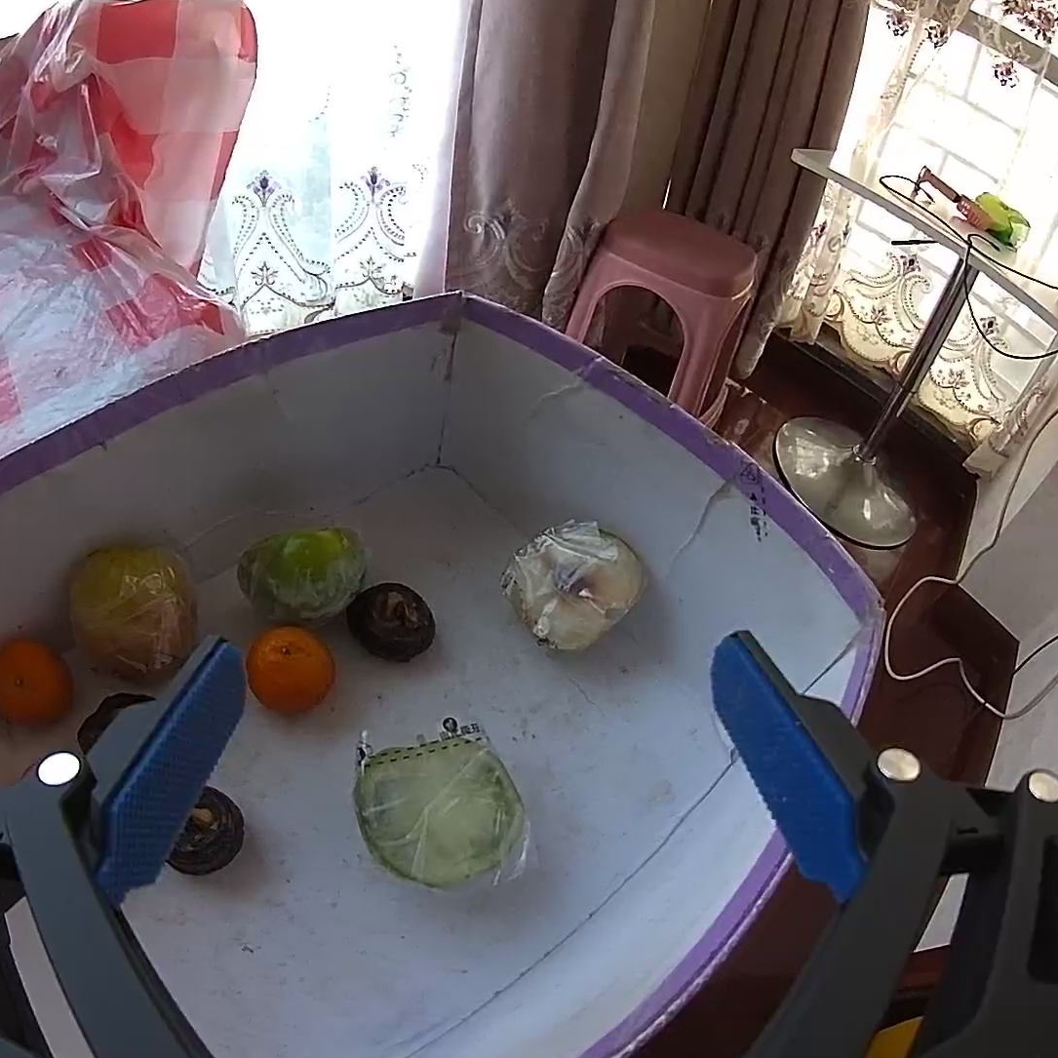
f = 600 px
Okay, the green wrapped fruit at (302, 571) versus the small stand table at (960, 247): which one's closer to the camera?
The green wrapped fruit.

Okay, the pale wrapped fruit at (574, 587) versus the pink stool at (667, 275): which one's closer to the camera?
The pale wrapped fruit.

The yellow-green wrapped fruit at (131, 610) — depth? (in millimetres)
Approximately 215 millimetres.

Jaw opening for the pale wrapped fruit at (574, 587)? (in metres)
It measures about 0.062 metres.

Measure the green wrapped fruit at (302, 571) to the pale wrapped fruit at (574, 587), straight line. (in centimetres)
Around 12.2 centimetres, point to point.

